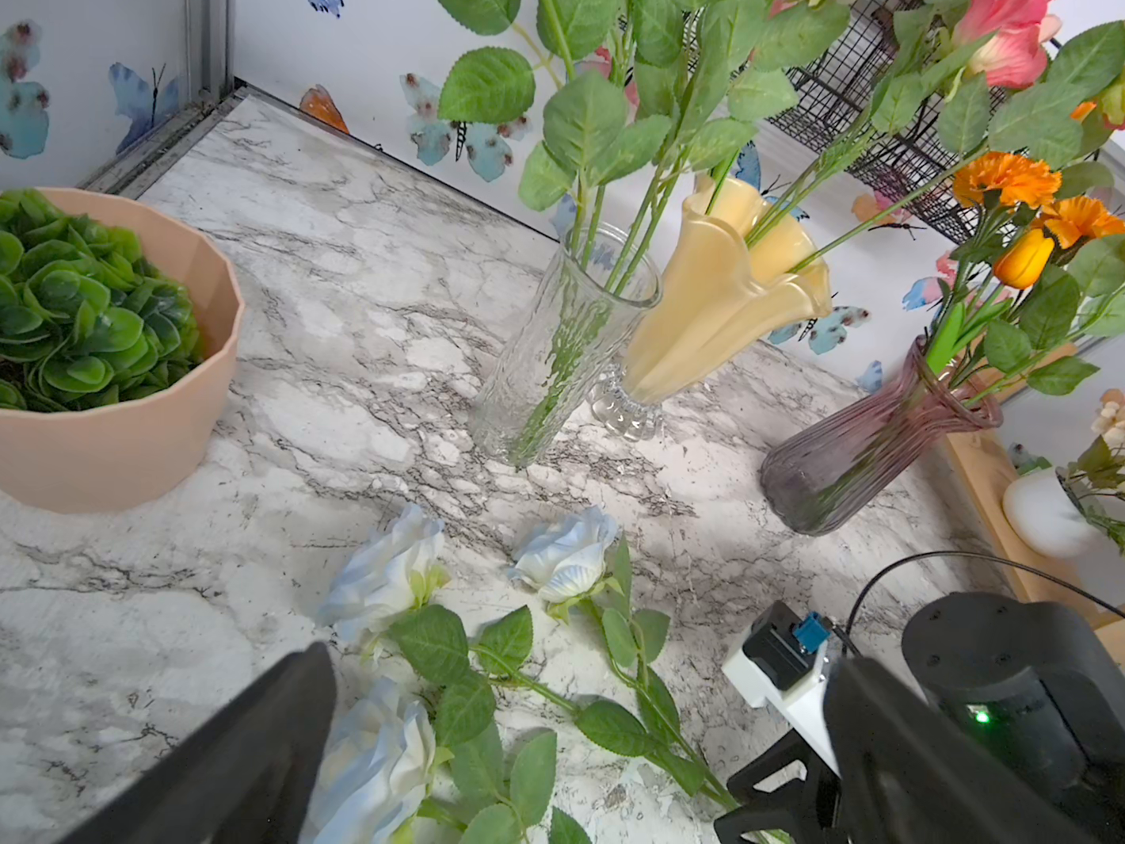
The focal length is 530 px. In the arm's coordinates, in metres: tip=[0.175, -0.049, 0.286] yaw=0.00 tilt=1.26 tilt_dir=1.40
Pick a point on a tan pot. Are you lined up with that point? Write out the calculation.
Tan pot: at (103, 459)
Going straight down, the gripper lands at: (352, 818)
Error right in the image ≈ -0.155 m
Error up in the image ≈ 0.125 m
Image right, in the arm's axes = (cos(yaw), sin(yaw)) = (cos(0.00), sin(0.00)) = (1.000, 0.000)
Image up, in the arm's axes = (-sin(yaw), cos(yaw)) = (0.000, 1.000)
Move = error right × image right + error up × image up = -0.155 × (1.000, 0.000) + 0.125 × (0.000, 1.000) = (-0.155, 0.125) m
New position = tip + move = (0.175, -0.049) + (-0.155, 0.125) = (0.020, 0.076) m
Length of the move = √((-0.155)² + 0.125²) = 0.199 m
Lined up (within 0.02 m)? 0.199 ≥ 0.02, so no
